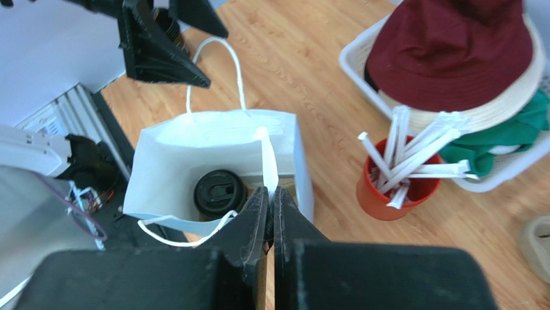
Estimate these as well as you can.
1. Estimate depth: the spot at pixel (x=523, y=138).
466 millimeters
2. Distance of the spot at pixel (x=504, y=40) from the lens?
421 millimeters
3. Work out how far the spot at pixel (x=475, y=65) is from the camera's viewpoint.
420 millimeters
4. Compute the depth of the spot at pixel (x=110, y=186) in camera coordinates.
651 millimeters
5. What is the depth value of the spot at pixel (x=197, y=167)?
527 millimeters
